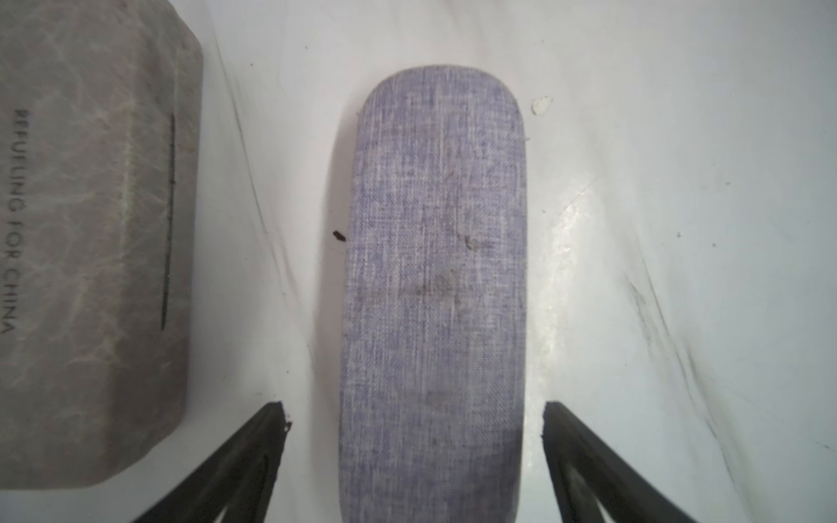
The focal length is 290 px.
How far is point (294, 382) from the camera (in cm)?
12.2
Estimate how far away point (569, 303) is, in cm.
12.5
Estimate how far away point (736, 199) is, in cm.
12.8
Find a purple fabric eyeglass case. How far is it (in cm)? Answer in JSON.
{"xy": [435, 272], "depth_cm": 8.8}
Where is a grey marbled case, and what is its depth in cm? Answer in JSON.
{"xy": [90, 226], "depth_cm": 9.3}
